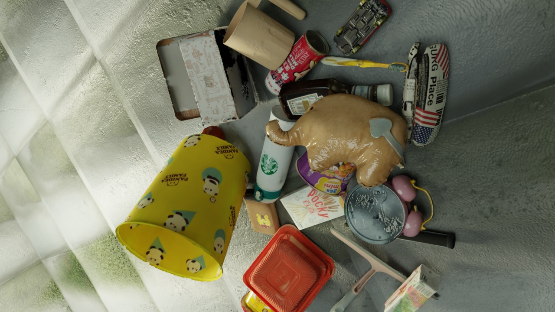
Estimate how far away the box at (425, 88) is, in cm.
61.2
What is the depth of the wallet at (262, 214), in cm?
96.7
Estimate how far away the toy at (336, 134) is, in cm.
64.5
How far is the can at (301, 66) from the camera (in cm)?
73.4
